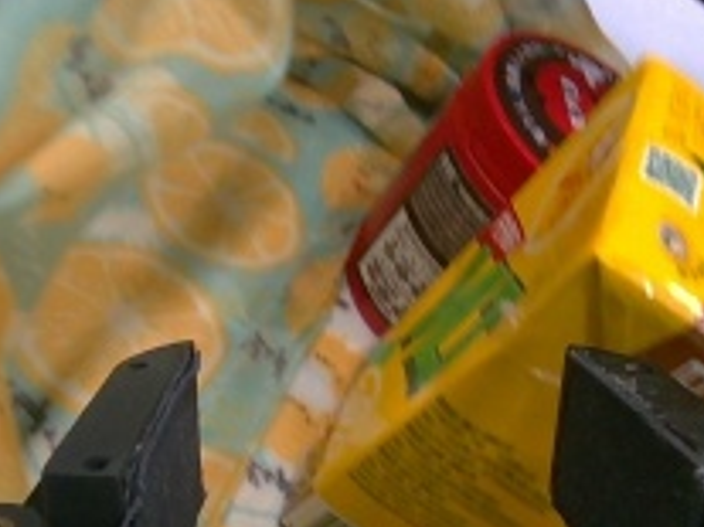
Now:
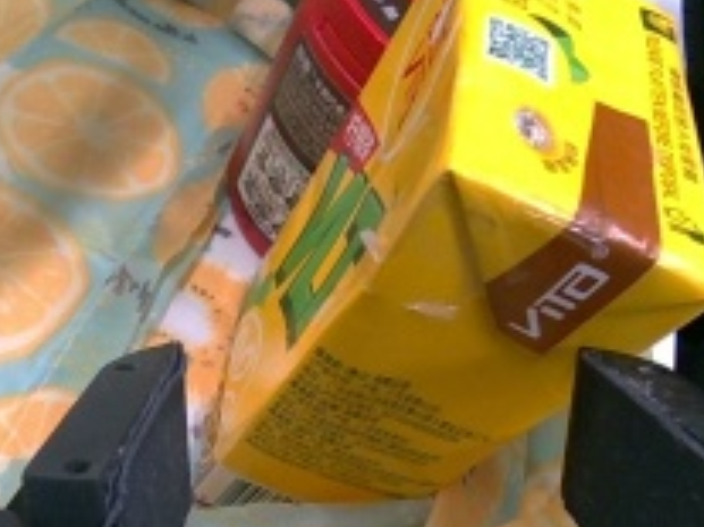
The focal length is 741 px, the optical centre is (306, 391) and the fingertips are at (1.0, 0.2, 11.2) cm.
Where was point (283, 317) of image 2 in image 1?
[406, 376]
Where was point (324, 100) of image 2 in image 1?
[465, 205]
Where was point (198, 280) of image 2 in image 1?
[321, 349]
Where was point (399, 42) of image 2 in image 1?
[559, 158]
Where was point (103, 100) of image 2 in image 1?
[236, 174]
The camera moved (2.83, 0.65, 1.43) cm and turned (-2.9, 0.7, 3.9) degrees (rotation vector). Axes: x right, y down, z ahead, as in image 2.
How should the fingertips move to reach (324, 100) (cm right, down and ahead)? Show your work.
In image 1: (465, 205)
Lens distortion: small
With the camera's turn undone = (465, 205) rotated by (2.9, -0.7, -3.9) degrees = (443, 155)
Shift in x = 443 − 324 = 119 px
Pixels from centre = 443 − 306 = 137 px
Depth = (focal length × move right − pixels from centre × move ahead) ÷ shift = (741 × 2.83 − 137 × 1.43) ÷ 119 = (2097.03 − 195.91) ÷ 119 = 1901.12 ÷ 119 = 16.0 cm
Right of the camera = (x − centre x) × depth ÷ focal length = (324 − 306) × 16.0 ÷ 741 = 0.4 cm
Down from the camera = (y − centre y) × depth ÷ focal length = (100 − 391) × 16.0 ÷ 741 = -6.3 cm
From the fingertips = (right, down, depth) − fingertips = (0.4, -6.3, 16.0) − (1.0, 0.2, 11.2) = (-0.6, -6.5, 4.8) cm
Between the fingers? no
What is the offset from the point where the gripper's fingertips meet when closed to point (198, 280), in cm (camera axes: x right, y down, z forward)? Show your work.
In image 1: (321, 349)
Lens distortion: small
With the camera's turn undone = (321, 349) rotated by (2.9, -0.7, -3.9) degrees = (308, 311)
Shift in x = 308 − 198 = 110 px
Pixels from centre = 308 − 306 = 2 px
Depth = (focal length × move right − pixels from centre × move ahead) ÷ shift = (741 × 2.83 − 2 × 1.43) ÷ 110 = (2097.03 − 2.86) ÷ 110 = 2094.17 ÷ 110 = 19.0 cm
Right of the camera = (x − centre x) × depth ÷ focal length = (198 − 306) × 19.0 ÷ 741 = -2.8 cm
Down from the camera = (y − centre y) × depth ÷ focal length = (280 − 391) × 19.0 ÷ 741 = -2.8 cm
From the fingertips = (right, down, depth) − fingertips = (-2.8, -2.8, 19.0) − (1.0, 0.2, 11.2) = (-3.8, -3.0, 7.8) cm
Between the fingers? no
